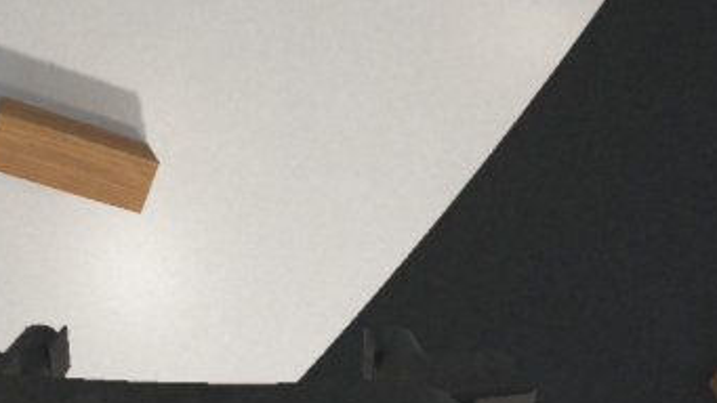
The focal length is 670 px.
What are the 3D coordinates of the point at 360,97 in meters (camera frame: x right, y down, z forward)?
(0.002, -0.076, 0.490)

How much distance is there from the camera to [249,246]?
0.49 metres

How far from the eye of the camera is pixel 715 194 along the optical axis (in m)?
2.22

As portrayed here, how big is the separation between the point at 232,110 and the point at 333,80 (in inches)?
3.03

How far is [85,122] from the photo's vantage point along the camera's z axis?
406mm

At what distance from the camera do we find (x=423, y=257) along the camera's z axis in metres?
1.67

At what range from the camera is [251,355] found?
0.53 metres

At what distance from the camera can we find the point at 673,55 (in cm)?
187.3

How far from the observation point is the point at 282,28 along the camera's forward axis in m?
0.45

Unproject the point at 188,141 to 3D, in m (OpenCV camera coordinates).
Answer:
(-0.115, -0.040, 0.442)

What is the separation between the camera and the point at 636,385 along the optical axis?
2.38 meters
